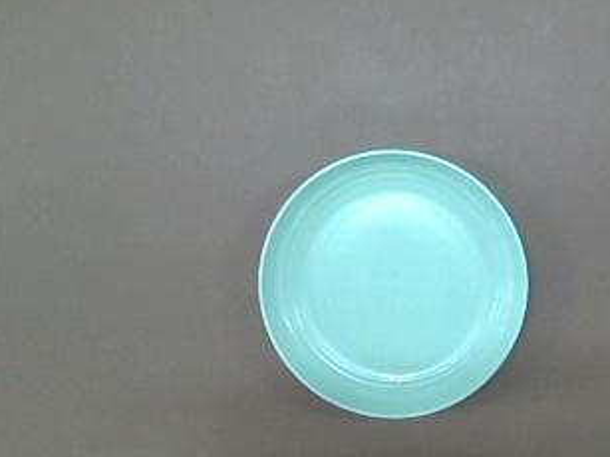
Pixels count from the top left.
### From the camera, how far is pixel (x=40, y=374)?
63.3 centimetres

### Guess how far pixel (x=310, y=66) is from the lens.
58.8 centimetres

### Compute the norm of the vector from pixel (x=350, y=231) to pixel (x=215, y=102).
14.2 centimetres

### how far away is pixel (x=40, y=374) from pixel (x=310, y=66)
32.0 centimetres

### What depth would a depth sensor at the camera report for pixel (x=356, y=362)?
58.2 centimetres

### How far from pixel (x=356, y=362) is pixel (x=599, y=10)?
32.0 centimetres

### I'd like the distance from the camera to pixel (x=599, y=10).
55.0 centimetres

